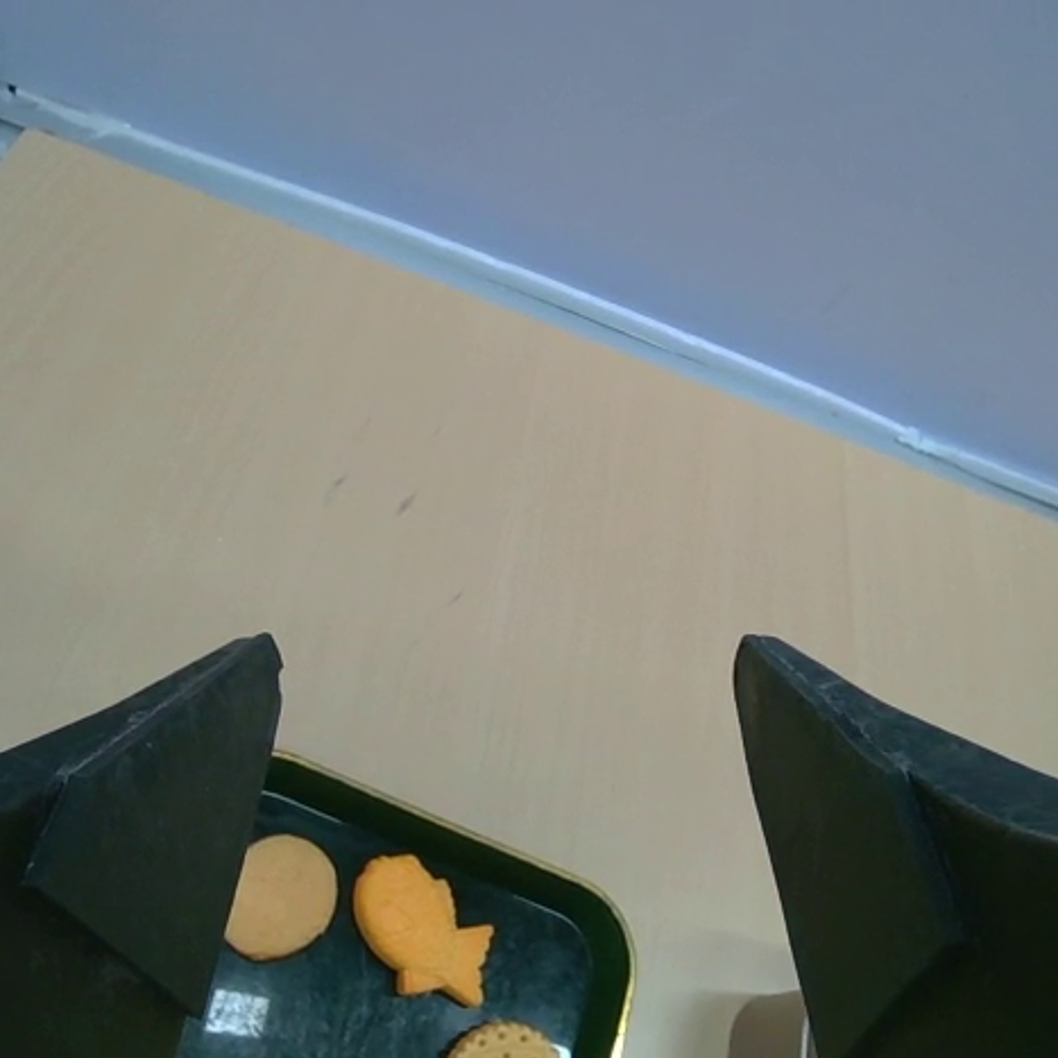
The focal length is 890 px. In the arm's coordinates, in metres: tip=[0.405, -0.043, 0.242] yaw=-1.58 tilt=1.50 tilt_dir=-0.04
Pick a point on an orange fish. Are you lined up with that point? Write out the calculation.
Orange fish: pixel (411, 929)
Going straight down, the gripper lands at: (329, 921)
Error right in the image ≈ 0.028 m
Error up in the image ≈ -0.002 m
Image right, in the arm's axes = (cos(yaw), sin(yaw)) = (cos(-1.58), sin(-1.58)) = (-0.009, -1.000)
Image up, in the arm's axes = (-sin(yaw), cos(yaw)) = (1.000, -0.009)
Move = error right × image right + error up × image up = 0.028 × (-0.009, -1.000) + (-0.002) × (1.000, -0.009) = (-0.002, -0.028) m
New position = tip + move = (0.405, -0.043) + (-0.002, -0.028) = (0.403, -0.071) m
Distance to move = √((-0.002)² + (-0.028)²) = 0.028 m
Lined up (within 0.02 m)? 0.028 ≥ 0.02, so no
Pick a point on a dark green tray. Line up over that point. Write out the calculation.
Dark green tray: pixel (316, 1018)
Going straight down, the gripper lands at: (329, 921)
Error right in the image ≈ 0.001 m
Error up in the image ≈ -0.029 m
Image right, in the arm's axes = (cos(yaw), sin(yaw)) = (cos(-1.58), sin(-1.58)) = (-0.009, -1.000)
Image up, in the arm's axes = (-sin(yaw), cos(yaw)) = (1.000, -0.009)
Move = error right × image right + error up × image up = 0.001 × (-0.009, -1.000) + (-0.029) × (1.000, -0.009) = (-0.029, -0.001) m
New position = tip + move = (0.405, -0.043) + (-0.029, -0.001) = (0.376, -0.044) m
Distance to move = √((-0.029)² + (-0.001)²) = 0.029 m
Lined up already (within 0.02 m)? 0.029 ≥ 0.02, so no
